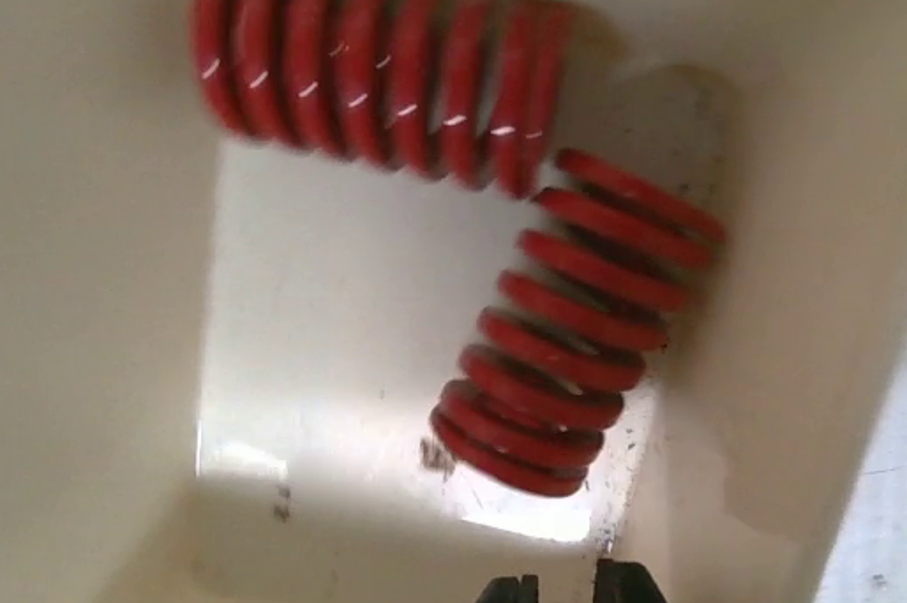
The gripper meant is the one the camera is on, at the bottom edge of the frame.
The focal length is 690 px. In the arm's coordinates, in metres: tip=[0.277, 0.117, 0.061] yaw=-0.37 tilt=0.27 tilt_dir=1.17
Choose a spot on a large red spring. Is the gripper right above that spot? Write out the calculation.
Large red spring: at (374, 67)
Where the gripper would land: (556, 481)
Offset right in the image ≈ -0.024 m
Offset up in the image ≈ 0.073 m
Image right, in the arm's axes = (cos(yaw), sin(yaw)) = (cos(-0.37), sin(-0.37)) = (0.932, -0.362)
Image up, in the arm's axes = (-sin(yaw), cos(yaw)) = (0.362, 0.932)
Move = offset right × image right + offset up × image up = -0.024 × (0.932, -0.362) + 0.073 × (0.362, 0.932) = (0.004, 0.077) m
Goal = tip + move = (0.277, 0.117) + (0.004, 0.077) = (0.281, 0.194) m
Length of the move = √(0.004² + 0.077²) = 0.077 m
Lined up (within 0.02 m)? 0.077 ≥ 0.02, so no
